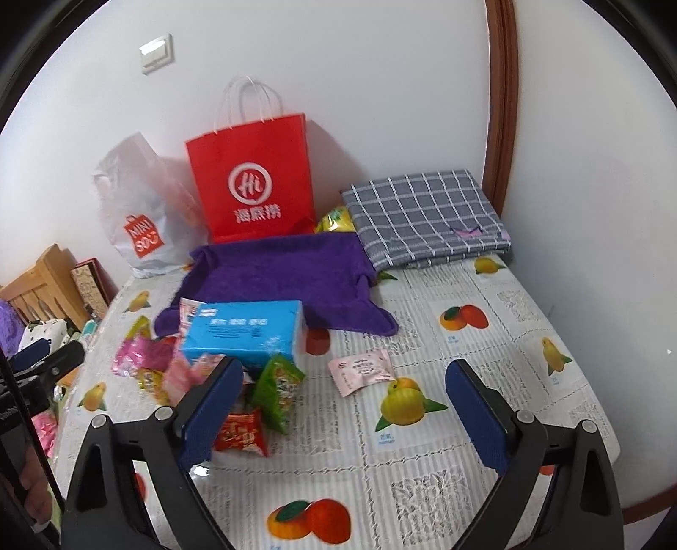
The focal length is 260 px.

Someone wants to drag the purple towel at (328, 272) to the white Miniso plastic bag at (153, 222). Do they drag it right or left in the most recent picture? left
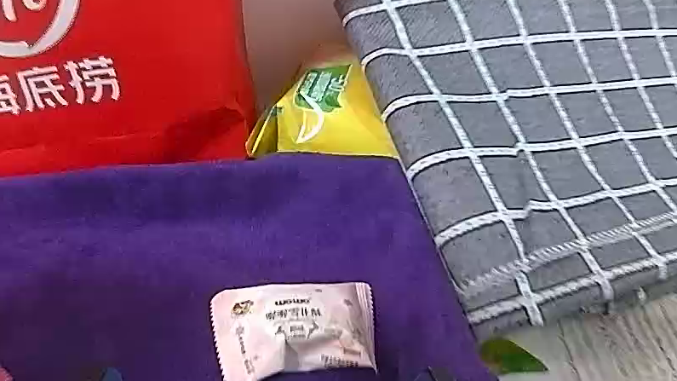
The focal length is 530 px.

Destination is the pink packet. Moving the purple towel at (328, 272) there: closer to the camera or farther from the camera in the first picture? closer
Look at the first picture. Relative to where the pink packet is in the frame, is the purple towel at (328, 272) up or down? up
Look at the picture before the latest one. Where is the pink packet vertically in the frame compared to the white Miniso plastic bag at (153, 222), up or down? down
